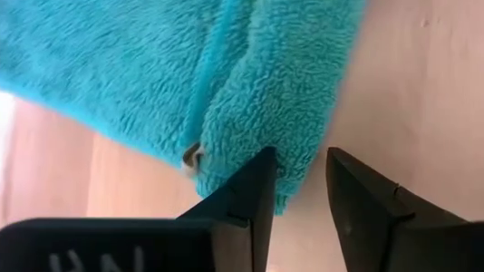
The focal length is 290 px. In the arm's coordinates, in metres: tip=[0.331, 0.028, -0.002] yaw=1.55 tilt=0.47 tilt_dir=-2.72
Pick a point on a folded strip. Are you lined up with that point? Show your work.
Folded strip: at (283, 161)
Going straight down, the gripper lands at: (298, 165)
Error right in the picture ≈ -0.005 m
Error up in the picture ≈ 0.002 m
Picture right, in the arm's axes = (cos(yaw), sin(yaw)) = (cos(1.55), sin(1.55)) = (0.021, 1.000)
Picture up, in the arm's axes = (-sin(yaw), cos(yaw)) = (-1.000, 0.021)
Move = error right · picture right + error up · picture up = -0.005 · (0.021, 1.000) + 0.002 · (-1.000, 0.021) = (-0.002, -0.005) m
Target = tip + move = (0.331, 0.028) + (-0.002, -0.005) = (0.329, 0.023) m
Length of the move = √((-0.002)² + (-0.005)²) = 0.005 m
Lined up (within 0.02 m)? 0.005 < 0.02, so yes
